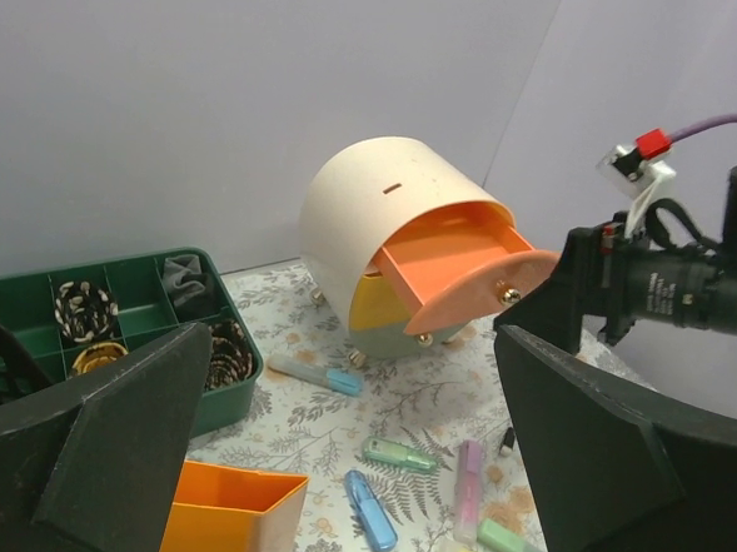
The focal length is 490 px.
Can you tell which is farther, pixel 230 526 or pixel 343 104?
pixel 343 104

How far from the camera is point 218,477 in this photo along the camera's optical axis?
0.19m

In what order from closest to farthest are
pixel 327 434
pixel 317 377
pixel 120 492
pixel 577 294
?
pixel 120 492 → pixel 577 294 → pixel 327 434 → pixel 317 377

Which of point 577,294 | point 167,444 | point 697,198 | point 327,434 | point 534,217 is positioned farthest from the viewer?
point 534,217

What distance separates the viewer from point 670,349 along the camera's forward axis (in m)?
0.75

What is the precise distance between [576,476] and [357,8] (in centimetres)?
63.5

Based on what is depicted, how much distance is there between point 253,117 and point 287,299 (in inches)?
10.23

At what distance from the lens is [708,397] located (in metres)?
0.72

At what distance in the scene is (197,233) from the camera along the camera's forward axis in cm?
68.3

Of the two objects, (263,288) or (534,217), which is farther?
(534,217)

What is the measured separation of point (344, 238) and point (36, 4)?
0.36 metres

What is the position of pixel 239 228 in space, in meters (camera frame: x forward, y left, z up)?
(0.717, 0.190, 0.070)

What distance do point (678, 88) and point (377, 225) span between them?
1.601 ft

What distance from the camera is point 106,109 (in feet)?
1.70

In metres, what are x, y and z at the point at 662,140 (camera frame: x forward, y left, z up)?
(0.363, -0.216, 0.099)

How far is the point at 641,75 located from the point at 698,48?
0.246 feet

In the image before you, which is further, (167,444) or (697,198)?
(697,198)

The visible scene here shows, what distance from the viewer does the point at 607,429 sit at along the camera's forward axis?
0.09 m

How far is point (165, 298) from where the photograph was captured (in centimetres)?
59.4

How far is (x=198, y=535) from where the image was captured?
0.616 feet

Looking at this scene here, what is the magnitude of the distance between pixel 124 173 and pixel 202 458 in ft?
1.12

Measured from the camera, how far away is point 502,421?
63.5cm

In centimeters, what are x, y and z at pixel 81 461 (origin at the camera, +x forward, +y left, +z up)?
(8.1, 4.9, -3.1)
